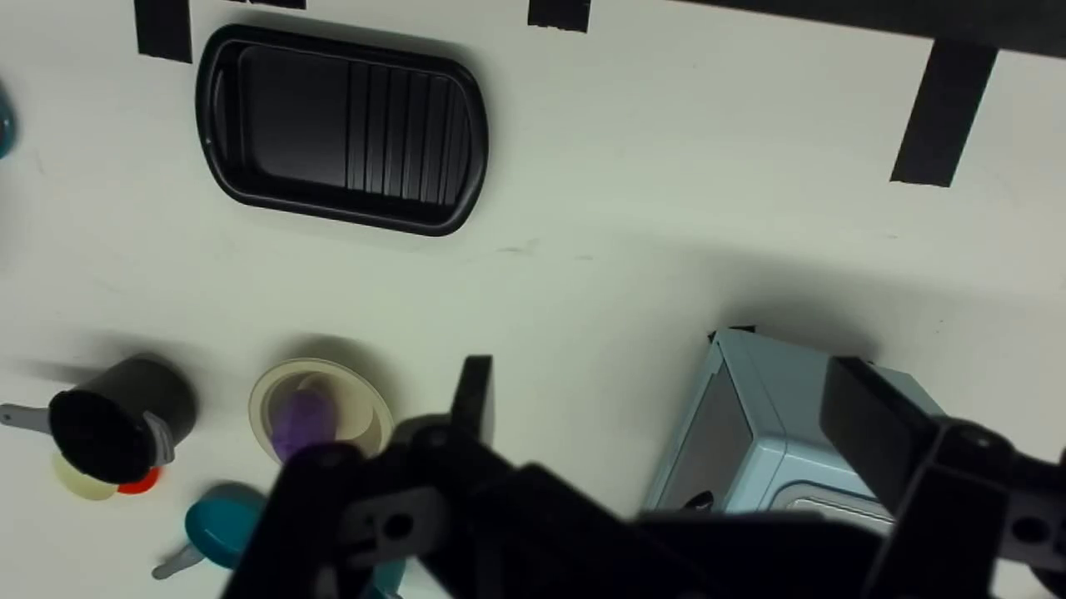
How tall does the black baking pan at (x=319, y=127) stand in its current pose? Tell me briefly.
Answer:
It's 0.9 inches tall.
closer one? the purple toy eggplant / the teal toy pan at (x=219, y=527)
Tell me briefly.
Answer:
It looks like the purple toy eggplant is nearer.
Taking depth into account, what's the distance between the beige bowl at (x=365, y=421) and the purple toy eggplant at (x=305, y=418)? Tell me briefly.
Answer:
Estimated: 2.6 inches.
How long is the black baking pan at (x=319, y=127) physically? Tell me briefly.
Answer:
Around 10.2 inches, longest side.
